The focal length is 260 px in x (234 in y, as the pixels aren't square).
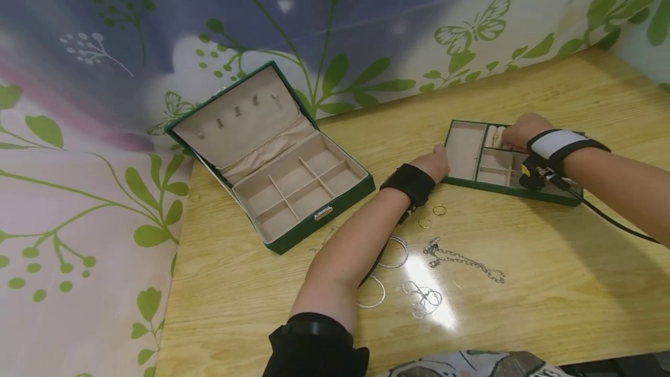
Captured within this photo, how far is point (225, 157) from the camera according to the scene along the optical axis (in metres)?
0.516

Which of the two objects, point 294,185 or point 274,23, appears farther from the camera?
point 294,185

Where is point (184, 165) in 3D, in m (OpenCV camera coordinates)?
(-0.370, -0.063, 0.650)

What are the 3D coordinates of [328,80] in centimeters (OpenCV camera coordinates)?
(-1.3, -24.3, 53.0)

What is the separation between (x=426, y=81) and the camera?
0.551 meters

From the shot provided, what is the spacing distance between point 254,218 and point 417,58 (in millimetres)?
461

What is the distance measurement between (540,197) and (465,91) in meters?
0.326

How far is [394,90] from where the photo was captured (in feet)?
1.863

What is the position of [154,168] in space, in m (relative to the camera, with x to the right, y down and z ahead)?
(-0.376, -0.046, 0.549)

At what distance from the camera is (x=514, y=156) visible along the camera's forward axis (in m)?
0.464

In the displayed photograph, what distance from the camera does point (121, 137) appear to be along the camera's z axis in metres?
0.472

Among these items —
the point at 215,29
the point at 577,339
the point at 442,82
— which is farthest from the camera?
the point at 442,82

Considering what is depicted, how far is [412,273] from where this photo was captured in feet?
1.364

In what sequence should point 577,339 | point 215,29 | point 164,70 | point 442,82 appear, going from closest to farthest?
point 577,339, point 215,29, point 164,70, point 442,82

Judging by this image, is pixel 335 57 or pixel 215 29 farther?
pixel 335 57

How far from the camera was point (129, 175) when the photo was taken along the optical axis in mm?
482

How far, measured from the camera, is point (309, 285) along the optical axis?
299 millimetres

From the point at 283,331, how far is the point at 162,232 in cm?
37.6

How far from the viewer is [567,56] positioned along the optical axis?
1.855 feet

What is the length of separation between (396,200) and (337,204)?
127 mm

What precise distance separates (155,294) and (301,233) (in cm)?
28.1

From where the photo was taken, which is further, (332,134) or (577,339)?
(332,134)

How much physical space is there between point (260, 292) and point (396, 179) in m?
0.318
